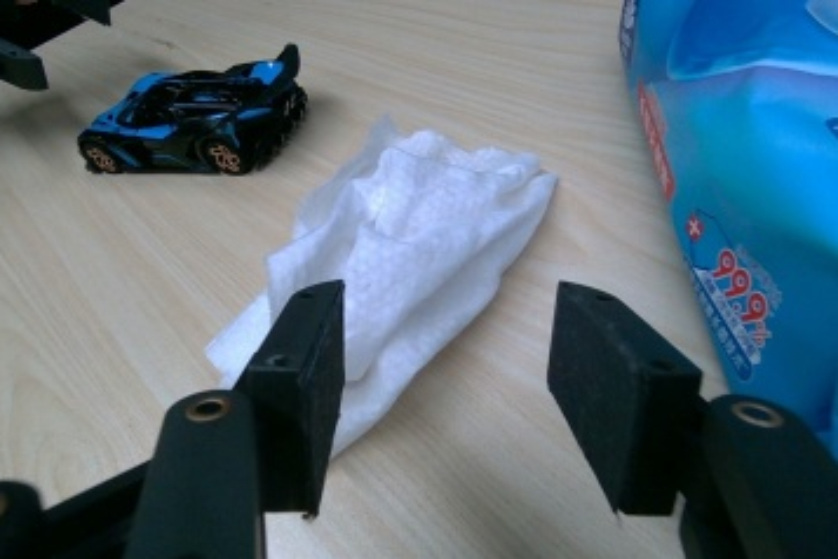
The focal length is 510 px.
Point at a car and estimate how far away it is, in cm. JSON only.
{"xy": [196, 120], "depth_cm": 25.4}
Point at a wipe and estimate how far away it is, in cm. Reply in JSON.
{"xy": [419, 224], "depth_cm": 17.0}
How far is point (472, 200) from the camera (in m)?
0.172
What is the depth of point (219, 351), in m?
0.171
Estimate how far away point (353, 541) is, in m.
0.132
